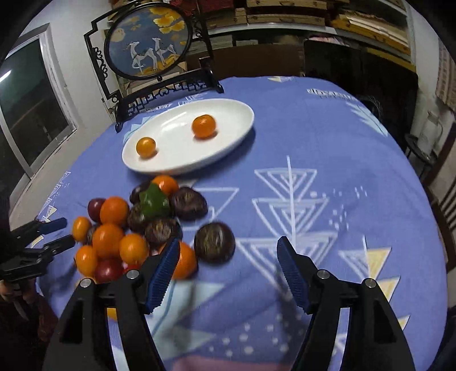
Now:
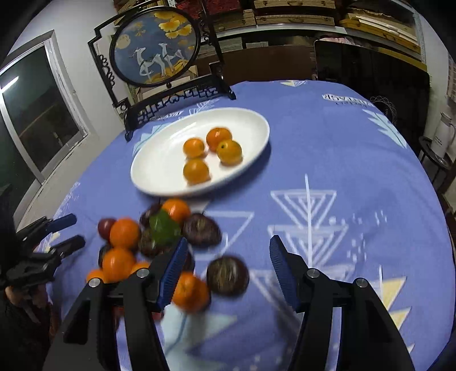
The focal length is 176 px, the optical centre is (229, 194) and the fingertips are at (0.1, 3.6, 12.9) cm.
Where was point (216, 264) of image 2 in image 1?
[203, 230]
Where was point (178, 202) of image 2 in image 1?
[167, 178]
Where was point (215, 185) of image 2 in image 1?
[203, 163]
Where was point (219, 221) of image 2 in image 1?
[205, 195]
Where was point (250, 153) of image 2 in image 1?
[235, 136]
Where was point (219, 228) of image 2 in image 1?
[206, 201]
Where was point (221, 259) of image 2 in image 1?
[208, 226]
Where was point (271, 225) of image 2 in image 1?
[255, 198]
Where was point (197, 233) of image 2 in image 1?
[184, 204]
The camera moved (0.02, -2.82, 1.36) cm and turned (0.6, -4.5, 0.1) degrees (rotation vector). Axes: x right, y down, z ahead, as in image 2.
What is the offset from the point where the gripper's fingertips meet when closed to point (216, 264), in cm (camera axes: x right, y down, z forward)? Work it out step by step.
Match in image 1: (203, 230)
Lens distortion: too large to triangulate
Estimated depth ≈ 15.4 cm
Right of the camera ≈ -1.2 cm
Down from the camera ≈ 6.5 cm
Offset = (right, down, depth) − fingertips = (-1.2, 6.5, 15.4) − (0.1, 3.6, 12.9) = (-1.3, 2.9, 2.5) cm
Would the fingertips close on that exact spot? no
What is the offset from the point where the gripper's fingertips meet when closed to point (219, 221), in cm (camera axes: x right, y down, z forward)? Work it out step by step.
Match in image 1: (205, 195)
Lens distortion: small
With the camera's turn undone = (205, 195) rotated by (-0.6, 4.5, -0.1) degrees = (219, 197)
Shift in y = 197 − 221 = -24 px
Pixels from centre = 197 − 194 = 3 px
Depth = (focal length × move down − pixels from centre × move ahead) ÷ shift = (176 × (-2.82) − 3 × 1.36) ÷ (-24) = (-496.32 − 4.08) ÷ (-24) = -500.4 ÷ (-24) = 20.8 cm
Right of the camera = (x − centre x) × depth ÷ focal length = (219 − 229) × 20.8 ÷ 176 = -1.2 cm
Down from the camera = (y − centre y) × depth ÷ focal length = (221 − 194) × 20.8 ÷ 176 = 3.2 cm
Offset = (right, down, depth) − fingertips = (-1.2, 3.2, 20.8) − (0.1, 3.6, 12.9) = (-1.3, -0.4, 7.9) cm
Would the fingertips close on that exact spot? no
